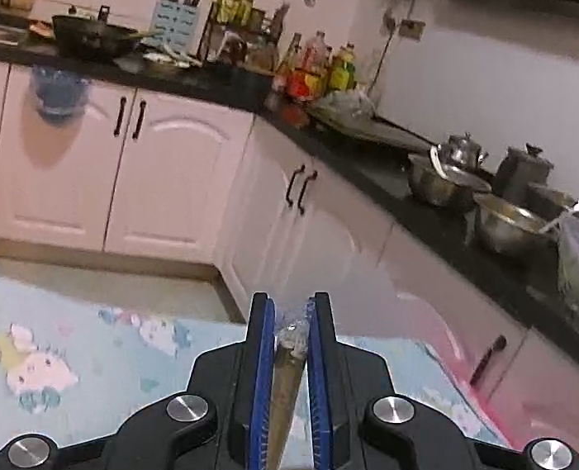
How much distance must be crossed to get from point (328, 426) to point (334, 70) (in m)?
2.039

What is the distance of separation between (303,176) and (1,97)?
3.069 feet

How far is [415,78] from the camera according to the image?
1811 millimetres

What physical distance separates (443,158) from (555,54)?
0.528 meters

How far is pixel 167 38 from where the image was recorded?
192.2 centimetres

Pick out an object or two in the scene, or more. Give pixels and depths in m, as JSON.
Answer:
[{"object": "black countertop", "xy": [372, 168], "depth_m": 1.168}, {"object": "cartoon-print cloth", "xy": [25, 366], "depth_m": 0.492}]

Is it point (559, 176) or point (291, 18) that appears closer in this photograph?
point (559, 176)

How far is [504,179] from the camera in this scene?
120.4 cm

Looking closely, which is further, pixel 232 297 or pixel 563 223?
pixel 232 297

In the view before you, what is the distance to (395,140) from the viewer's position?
137.3cm

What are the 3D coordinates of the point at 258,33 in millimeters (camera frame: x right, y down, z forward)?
(-132, -839, 2012)

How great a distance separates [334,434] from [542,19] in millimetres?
1587

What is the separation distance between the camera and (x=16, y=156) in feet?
4.645

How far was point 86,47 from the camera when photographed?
54.75 inches

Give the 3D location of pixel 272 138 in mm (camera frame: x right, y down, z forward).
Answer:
(-51, -297, 1550)

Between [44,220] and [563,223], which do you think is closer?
[563,223]

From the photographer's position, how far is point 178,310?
66.16 inches

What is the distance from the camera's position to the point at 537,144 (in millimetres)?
1318
